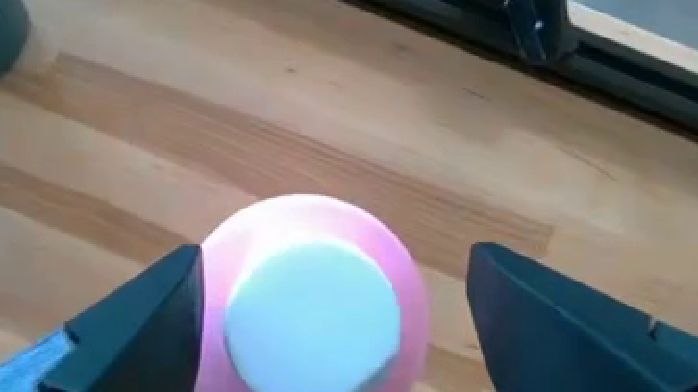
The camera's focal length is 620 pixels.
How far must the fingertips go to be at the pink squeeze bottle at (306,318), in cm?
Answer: 1.6 cm
